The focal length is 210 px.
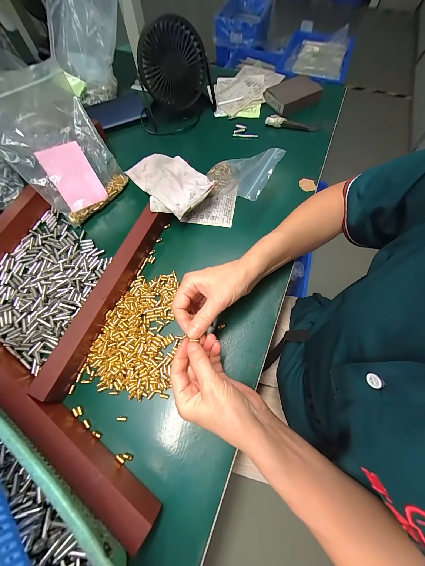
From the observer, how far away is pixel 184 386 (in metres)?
0.227

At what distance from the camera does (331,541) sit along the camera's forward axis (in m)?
0.178

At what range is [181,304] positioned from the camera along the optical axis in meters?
0.244

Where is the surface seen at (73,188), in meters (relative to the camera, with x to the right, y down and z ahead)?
(-0.229, -0.156, 0.353)

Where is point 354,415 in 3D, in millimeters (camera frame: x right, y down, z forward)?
(112, 105, 169)

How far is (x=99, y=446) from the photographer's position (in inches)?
9.94

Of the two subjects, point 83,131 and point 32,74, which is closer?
point 32,74

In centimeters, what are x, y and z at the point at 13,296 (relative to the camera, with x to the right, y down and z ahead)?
(-30.2, 2.1, 32.7)

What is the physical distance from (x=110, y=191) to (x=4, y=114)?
0.150 meters

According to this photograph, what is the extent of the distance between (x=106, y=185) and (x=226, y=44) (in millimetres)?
1832

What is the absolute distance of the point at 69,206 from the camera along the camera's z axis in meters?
0.358

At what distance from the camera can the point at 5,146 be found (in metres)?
0.293

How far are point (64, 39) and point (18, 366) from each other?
24.32 inches

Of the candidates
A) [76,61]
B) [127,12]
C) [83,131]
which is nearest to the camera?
[83,131]

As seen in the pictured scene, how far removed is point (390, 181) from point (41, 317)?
0.468m

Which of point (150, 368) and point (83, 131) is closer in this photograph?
point (150, 368)

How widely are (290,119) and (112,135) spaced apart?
1.237 ft

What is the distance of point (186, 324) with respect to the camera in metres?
0.240

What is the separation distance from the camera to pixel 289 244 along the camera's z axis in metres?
0.276

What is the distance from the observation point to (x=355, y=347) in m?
0.182

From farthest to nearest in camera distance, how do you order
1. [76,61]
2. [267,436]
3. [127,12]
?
[76,61], [127,12], [267,436]

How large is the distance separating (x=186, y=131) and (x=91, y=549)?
60.4cm

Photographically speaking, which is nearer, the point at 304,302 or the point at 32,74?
the point at 32,74
